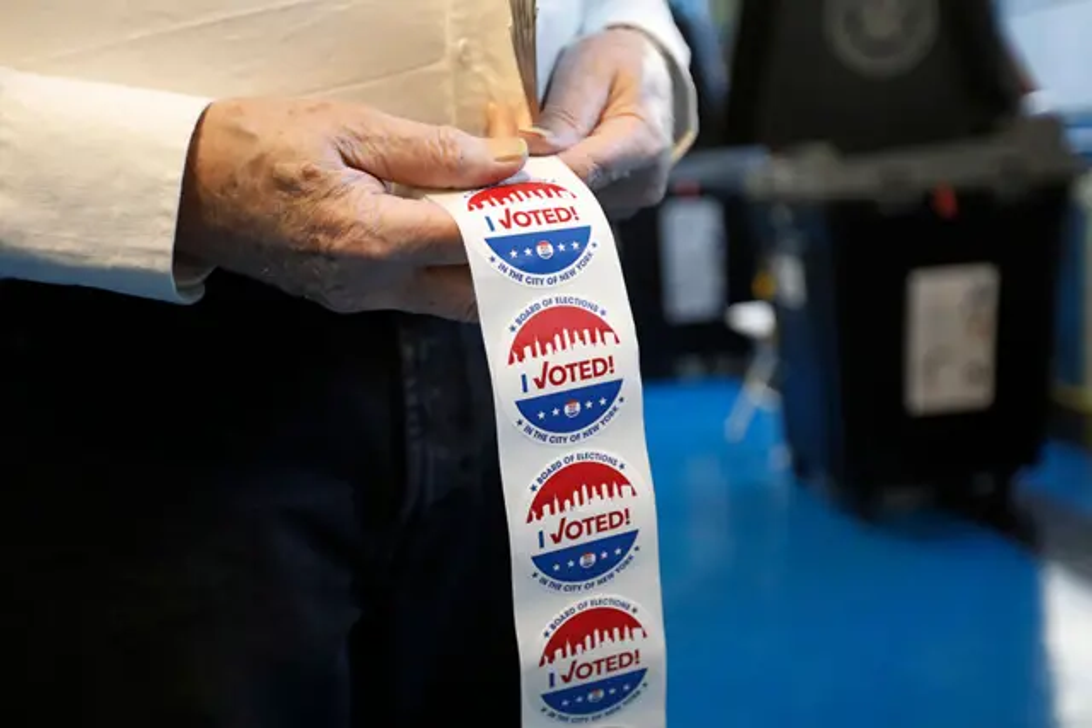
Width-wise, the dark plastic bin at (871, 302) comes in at 2 feet.
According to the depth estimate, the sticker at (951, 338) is 10 feet from the camera.
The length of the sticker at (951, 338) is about 1 foot.
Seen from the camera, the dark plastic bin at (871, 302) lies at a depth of 10 feet.
